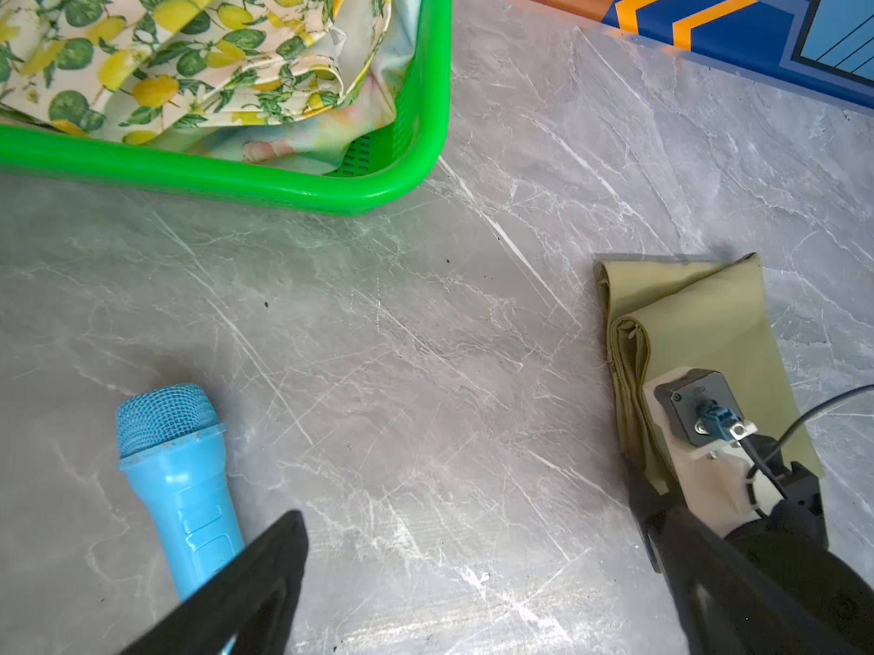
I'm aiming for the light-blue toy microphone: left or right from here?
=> For the light-blue toy microphone, it's left.
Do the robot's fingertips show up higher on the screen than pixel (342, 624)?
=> Yes.
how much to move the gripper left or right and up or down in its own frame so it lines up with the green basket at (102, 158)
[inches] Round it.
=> It's 7 inches left and 3 inches up.
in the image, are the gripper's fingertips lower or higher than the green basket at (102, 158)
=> In the image, the gripper's fingertips appear lower than the green basket at (102, 158).
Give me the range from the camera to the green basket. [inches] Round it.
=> That's 7 inches.
